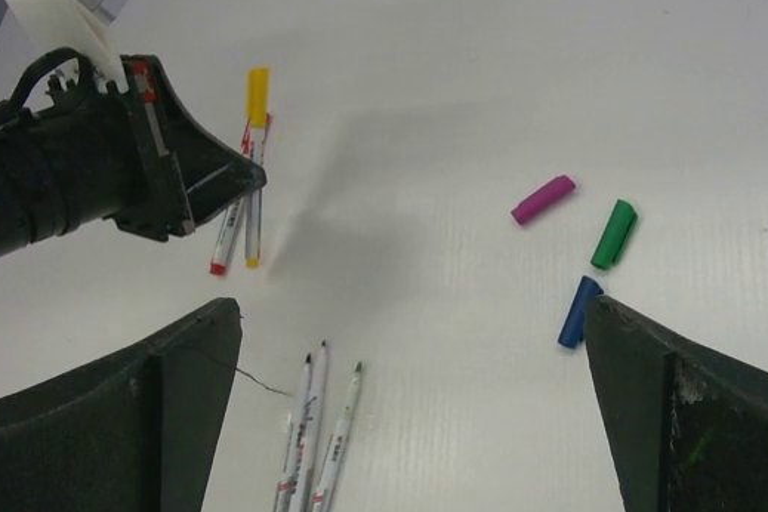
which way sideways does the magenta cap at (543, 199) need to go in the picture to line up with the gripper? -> left
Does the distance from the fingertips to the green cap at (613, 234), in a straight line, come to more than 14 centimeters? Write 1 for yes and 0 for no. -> 1
